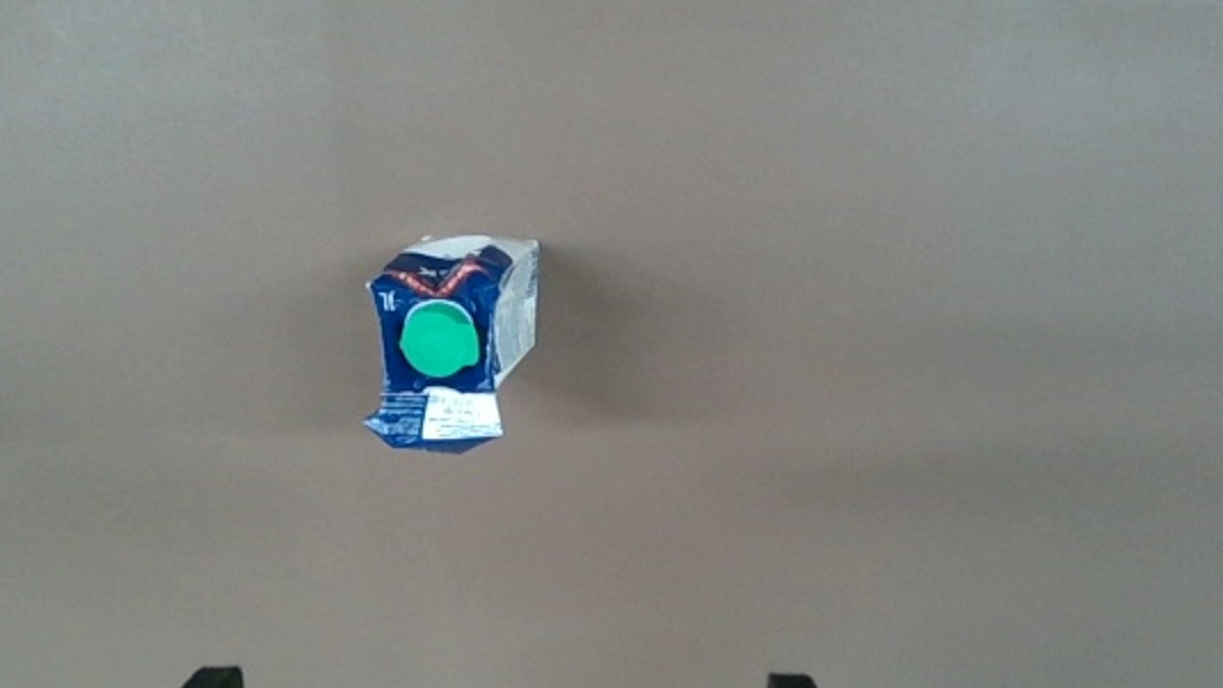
The estimated width of the green cap at pixel [442, 346] is 3.5 cm.
